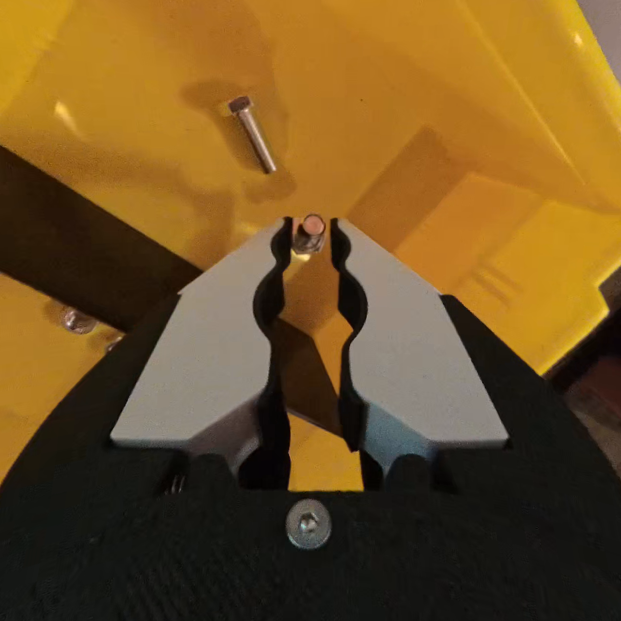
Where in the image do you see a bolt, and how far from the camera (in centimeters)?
(309, 233), 13.2 centimeters

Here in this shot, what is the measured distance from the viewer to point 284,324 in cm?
23.4

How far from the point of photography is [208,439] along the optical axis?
0.226 feet

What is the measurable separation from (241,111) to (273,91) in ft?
0.07

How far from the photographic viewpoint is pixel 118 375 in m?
0.08

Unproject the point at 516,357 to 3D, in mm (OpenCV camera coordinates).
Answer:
(42, 8, 81)

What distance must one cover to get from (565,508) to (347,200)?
6.76 inches

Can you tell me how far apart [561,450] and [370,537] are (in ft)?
0.12

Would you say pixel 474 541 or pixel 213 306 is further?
pixel 213 306

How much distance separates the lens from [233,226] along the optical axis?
0.656 ft

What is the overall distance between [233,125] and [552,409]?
0.546ft

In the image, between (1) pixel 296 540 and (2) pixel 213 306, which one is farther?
(2) pixel 213 306

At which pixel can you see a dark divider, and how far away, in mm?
(16, 208), 135 mm

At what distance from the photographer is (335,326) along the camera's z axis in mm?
239

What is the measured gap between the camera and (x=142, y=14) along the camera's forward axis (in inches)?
5.60

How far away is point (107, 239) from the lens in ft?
0.54

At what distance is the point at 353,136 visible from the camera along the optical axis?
0.614 ft

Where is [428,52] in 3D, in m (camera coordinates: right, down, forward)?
(0.045, -0.098, 0.133)
